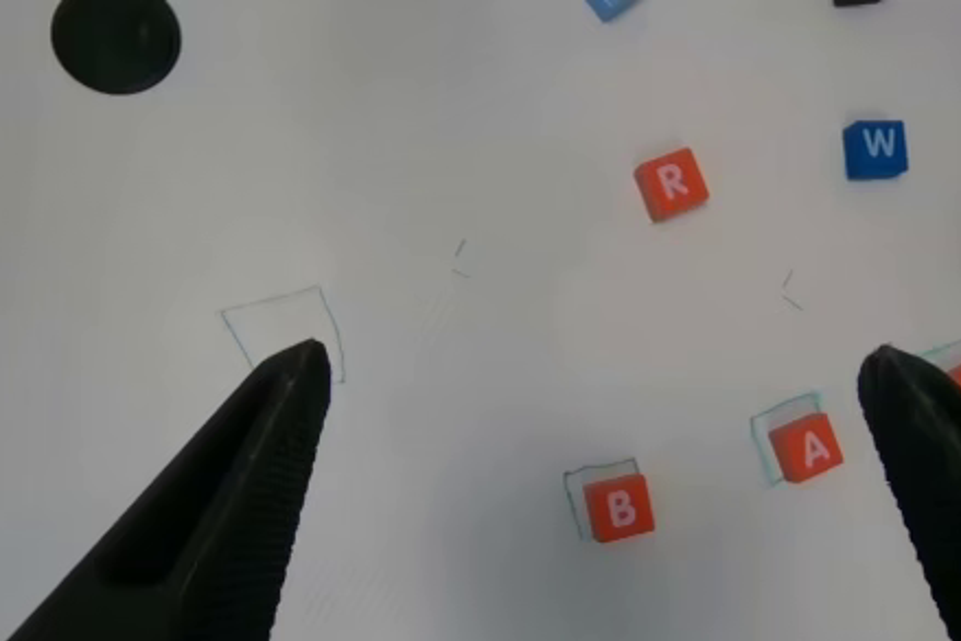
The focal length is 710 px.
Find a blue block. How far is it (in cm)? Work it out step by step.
Pixel: (876, 138)
Edges: (873, 120), (878, 179)
Apparent span = sqrt((878 - 873)^2 + (179 - 120)^2) = 59 px
Real span: about 3.3 cm
Distance = focal length * real span / apparent span = 710 * 3.3 / 59 = 39.7 cm
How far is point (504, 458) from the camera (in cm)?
36.6
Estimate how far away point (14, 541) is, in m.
0.324
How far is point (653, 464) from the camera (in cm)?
38.0
